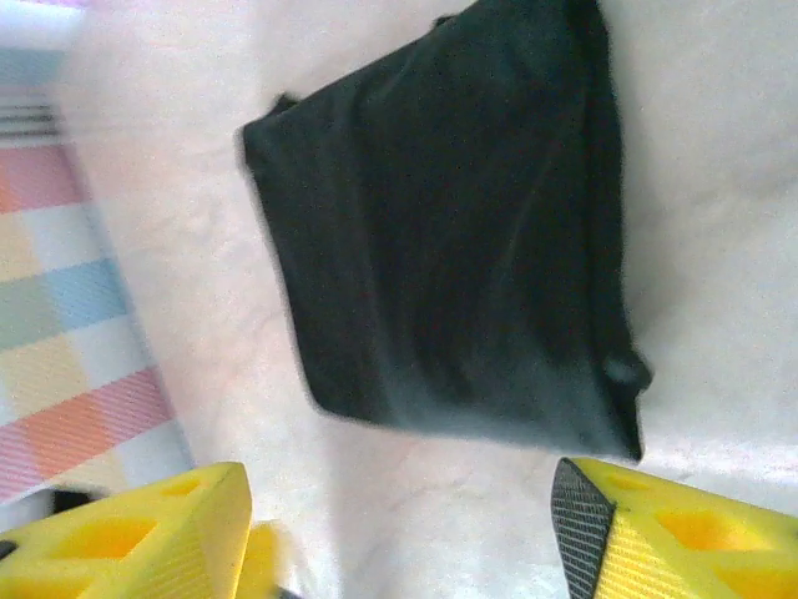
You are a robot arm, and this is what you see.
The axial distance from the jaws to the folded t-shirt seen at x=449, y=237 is 158 millimeters.
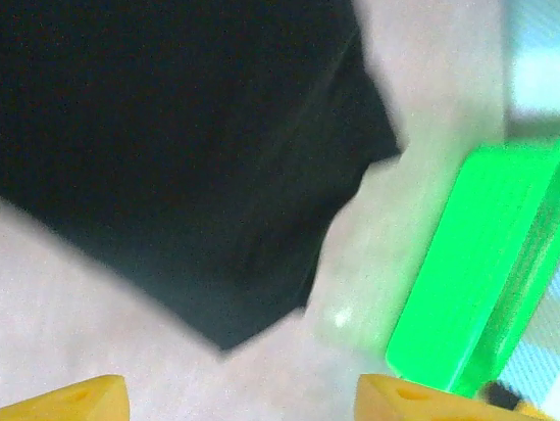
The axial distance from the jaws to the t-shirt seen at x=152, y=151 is 141 millimeters.
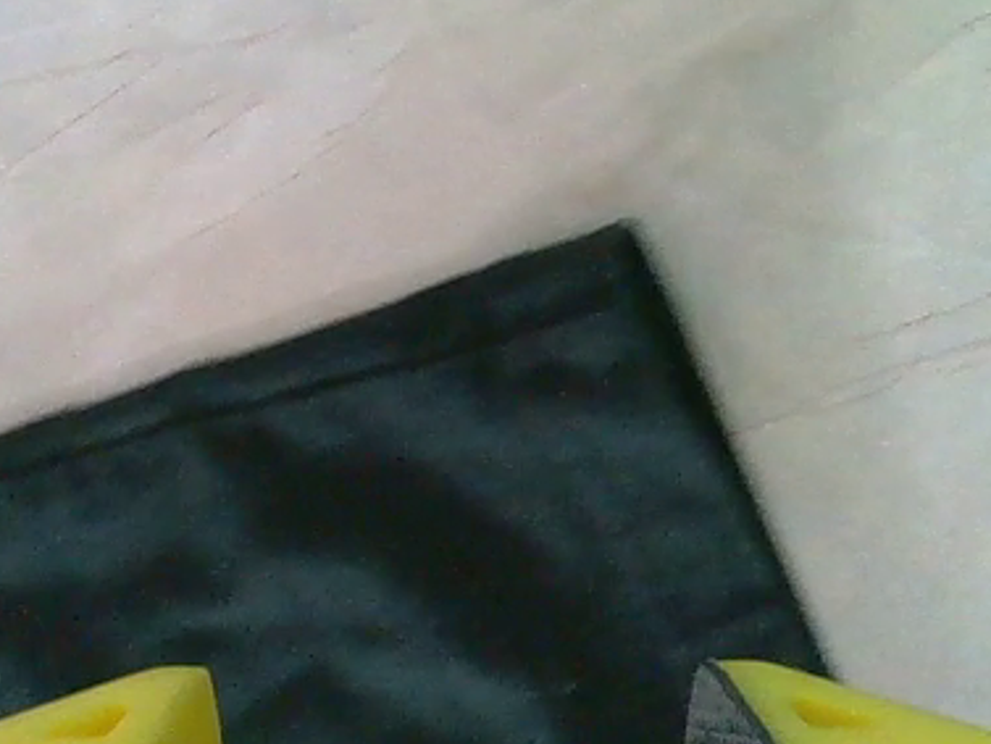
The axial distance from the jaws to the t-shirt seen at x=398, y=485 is 79 millimeters.
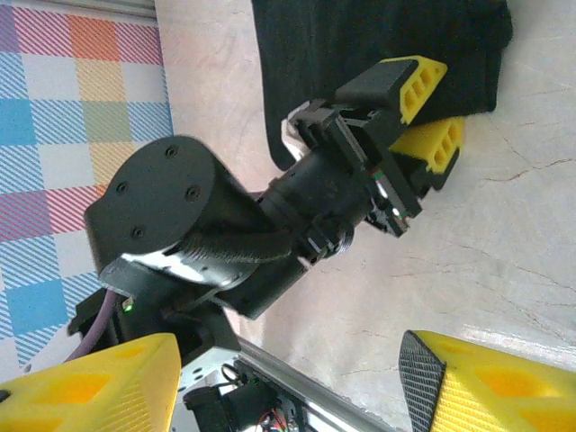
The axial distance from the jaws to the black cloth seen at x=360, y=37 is 256 millimeters.
